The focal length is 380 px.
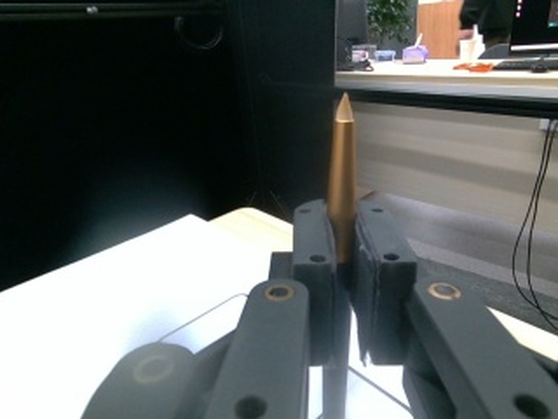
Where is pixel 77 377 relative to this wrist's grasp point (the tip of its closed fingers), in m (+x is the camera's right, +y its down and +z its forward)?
(-0.183, 0.133, 0.213)

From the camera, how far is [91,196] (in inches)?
52.06

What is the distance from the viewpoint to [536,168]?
114.7 centimetres

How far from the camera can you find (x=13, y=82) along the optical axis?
1108 mm

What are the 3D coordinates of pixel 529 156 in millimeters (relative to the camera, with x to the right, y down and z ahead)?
(798, -170, 1150)

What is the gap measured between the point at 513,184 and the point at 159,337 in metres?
1.26

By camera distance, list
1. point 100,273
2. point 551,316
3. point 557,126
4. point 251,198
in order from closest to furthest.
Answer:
point 100,273 < point 557,126 < point 551,316 < point 251,198

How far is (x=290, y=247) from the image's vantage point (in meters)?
0.52

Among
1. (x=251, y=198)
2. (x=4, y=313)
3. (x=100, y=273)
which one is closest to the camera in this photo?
(x=4, y=313)

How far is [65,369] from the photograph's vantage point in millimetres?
334

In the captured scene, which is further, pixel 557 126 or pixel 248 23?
pixel 248 23

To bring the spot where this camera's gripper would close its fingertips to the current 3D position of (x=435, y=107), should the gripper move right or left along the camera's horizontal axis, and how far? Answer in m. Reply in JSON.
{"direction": "right", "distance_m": 0.396}

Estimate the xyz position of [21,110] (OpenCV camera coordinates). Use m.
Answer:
(-0.739, -0.285, 1.138)

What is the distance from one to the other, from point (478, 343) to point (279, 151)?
149.5cm

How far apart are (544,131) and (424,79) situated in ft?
1.39

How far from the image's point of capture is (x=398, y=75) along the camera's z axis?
137.7 centimetres

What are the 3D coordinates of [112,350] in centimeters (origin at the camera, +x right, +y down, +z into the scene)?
(-14.9, 12.6, 34.9)

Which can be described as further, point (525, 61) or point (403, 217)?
point (403, 217)

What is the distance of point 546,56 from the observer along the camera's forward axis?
132.6 cm

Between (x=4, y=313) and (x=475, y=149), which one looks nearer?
(x=4, y=313)

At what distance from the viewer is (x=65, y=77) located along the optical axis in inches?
46.78

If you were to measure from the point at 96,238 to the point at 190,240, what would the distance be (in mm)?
992

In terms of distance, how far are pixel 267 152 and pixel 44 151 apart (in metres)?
0.78

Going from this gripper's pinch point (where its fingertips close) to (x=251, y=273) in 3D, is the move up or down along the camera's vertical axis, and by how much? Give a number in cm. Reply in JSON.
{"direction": "down", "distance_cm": 6.6}

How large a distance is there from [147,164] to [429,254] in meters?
1.18

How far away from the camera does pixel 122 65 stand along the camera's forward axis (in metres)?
1.29

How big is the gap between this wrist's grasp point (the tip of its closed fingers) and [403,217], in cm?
188.2
